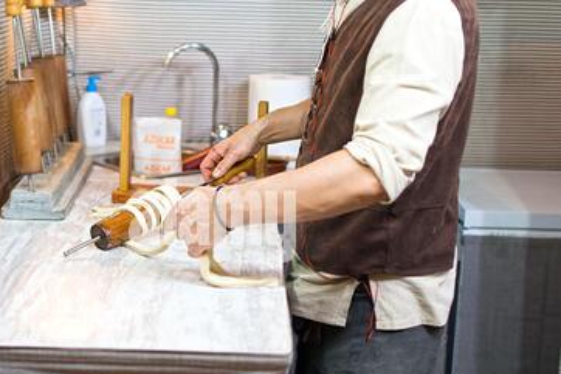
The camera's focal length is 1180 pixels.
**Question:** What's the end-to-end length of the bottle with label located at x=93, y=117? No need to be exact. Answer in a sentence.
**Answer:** In the real world, the longest dimension of the bottle with label located at x=93, y=117 is about 0.2 m.

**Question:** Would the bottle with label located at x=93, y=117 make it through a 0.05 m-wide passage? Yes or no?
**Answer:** no

